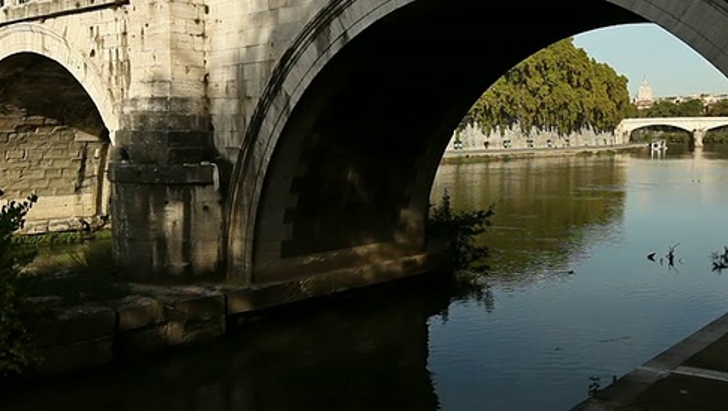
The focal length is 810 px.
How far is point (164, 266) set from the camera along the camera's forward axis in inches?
424

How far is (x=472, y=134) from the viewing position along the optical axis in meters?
52.3

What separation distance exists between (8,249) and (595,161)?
4755 centimetres

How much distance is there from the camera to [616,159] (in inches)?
2177

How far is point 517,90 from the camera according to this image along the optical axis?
5313 centimetres

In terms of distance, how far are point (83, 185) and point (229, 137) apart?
10050mm

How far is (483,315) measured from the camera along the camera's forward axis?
38.9ft

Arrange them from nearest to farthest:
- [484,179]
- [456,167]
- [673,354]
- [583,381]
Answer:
[673,354], [583,381], [484,179], [456,167]

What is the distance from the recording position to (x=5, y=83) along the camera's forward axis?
16886mm

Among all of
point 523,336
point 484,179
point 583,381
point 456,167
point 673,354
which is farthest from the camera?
point 456,167

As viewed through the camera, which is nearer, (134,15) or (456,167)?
(134,15)

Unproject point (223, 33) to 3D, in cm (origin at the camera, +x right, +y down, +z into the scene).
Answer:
(-190, -233, 1095)

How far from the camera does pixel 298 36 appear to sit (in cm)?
991

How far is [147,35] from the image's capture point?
35.8 feet

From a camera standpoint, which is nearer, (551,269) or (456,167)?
(551,269)

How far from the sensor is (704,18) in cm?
632

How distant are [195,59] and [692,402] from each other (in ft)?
25.4

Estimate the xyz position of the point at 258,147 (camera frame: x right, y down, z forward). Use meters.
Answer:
(-1.39, -0.76, 10.66)

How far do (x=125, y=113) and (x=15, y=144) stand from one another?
8711 millimetres

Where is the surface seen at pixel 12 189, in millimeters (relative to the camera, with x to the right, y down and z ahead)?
(-8197, -367, 18739)

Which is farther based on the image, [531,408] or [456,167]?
[456,167]

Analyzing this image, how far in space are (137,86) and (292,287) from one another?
3513 millimetres

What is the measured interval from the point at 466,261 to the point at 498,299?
2648 millimetres
